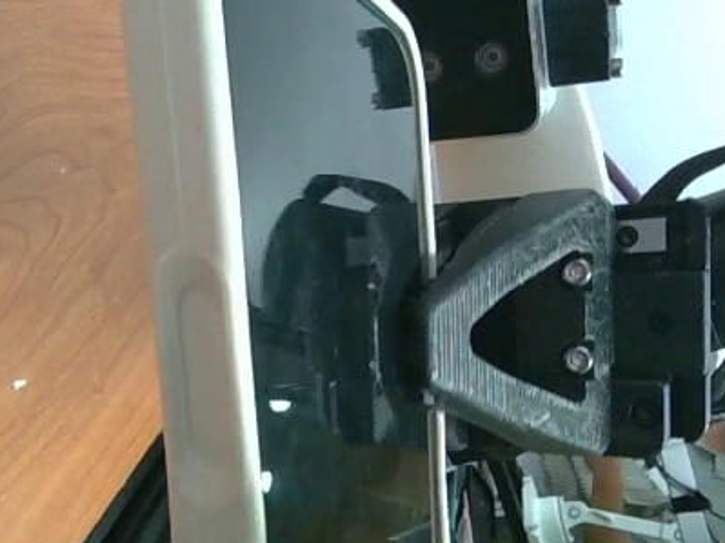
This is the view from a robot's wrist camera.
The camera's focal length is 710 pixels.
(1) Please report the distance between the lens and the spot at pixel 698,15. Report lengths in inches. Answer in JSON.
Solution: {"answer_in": 25.4}
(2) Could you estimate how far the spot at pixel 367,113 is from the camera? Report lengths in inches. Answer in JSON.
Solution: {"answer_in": 4.5}
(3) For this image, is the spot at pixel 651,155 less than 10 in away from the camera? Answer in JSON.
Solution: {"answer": false}
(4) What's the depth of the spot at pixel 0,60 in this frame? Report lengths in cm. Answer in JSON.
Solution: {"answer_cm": 37.7}
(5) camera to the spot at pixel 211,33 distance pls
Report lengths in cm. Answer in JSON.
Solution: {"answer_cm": 7.9}
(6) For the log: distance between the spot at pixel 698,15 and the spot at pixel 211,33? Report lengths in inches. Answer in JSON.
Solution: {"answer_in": 26.7}
